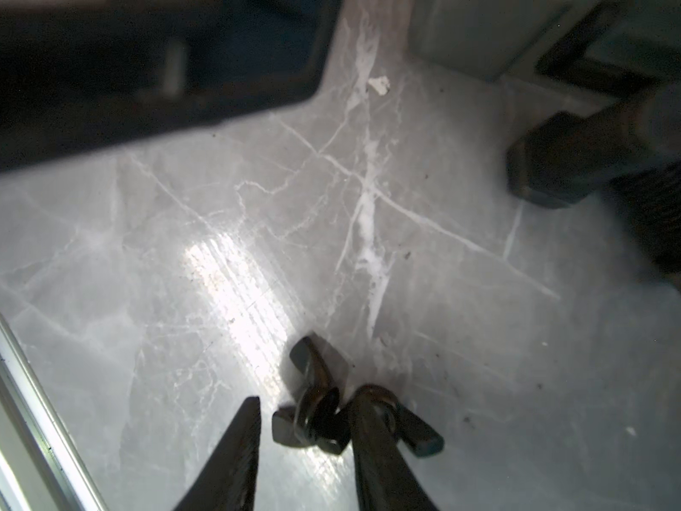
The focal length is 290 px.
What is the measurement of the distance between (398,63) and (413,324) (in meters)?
0.087

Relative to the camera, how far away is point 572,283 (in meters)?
0.105

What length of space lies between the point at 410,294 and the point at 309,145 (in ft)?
0.209

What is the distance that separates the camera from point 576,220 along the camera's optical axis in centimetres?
10.3

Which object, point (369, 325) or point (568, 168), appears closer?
point (568, 168)

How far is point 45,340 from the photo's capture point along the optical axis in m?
0.120

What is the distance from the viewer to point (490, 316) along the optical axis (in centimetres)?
10.7

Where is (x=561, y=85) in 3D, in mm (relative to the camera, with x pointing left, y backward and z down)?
(-70, -99, -51)

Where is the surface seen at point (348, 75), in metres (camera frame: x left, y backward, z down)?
(-0.002, -0.104, -0.061)

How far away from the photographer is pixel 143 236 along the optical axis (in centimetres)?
11.3

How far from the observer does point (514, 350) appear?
107 mm

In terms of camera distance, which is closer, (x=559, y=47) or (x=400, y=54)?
(x=559, y=47)

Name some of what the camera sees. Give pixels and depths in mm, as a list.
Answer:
- black wing nut (311, 417): 98 mm

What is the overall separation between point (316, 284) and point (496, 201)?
6.8cm

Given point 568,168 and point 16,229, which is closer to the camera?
point 568,168

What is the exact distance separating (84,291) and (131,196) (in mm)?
47

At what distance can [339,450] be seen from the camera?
9.9 centimetres

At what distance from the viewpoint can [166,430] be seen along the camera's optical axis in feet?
0.390
